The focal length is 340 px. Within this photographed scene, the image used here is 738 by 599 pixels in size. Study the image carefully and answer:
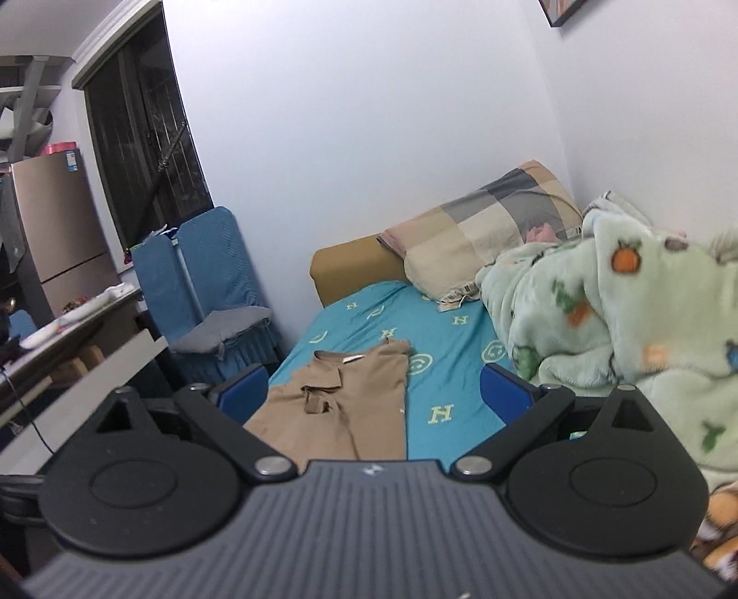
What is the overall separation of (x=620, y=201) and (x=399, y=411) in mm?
783

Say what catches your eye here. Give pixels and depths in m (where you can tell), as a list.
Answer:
- blue-covered chair (212, 277): 1.525 m
- dark window (143, 152)

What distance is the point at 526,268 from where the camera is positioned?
2.131 feet

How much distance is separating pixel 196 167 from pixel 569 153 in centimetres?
170.5

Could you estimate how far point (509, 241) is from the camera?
1.017 m

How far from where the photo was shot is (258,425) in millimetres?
661

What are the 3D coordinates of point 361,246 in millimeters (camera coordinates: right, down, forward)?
(-54, -155, 1311)

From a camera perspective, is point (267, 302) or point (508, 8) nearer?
point (508, 8)

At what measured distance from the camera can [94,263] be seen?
1.583 metres

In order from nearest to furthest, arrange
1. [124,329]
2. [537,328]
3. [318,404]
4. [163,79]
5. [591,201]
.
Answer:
[537,328]
[318,404]
[124,329]
[591,201]
[163,79]

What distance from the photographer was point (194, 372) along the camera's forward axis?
4.074 ft

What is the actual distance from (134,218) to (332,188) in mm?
1340

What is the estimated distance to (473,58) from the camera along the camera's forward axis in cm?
106.2

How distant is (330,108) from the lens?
123.4 cm

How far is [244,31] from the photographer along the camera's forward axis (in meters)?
1.154

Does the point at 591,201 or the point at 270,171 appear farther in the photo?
the point at 270,171

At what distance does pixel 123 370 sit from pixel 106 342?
20.0 centimetres

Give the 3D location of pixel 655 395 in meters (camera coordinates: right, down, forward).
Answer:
(0.325, 0.126, 0.284)
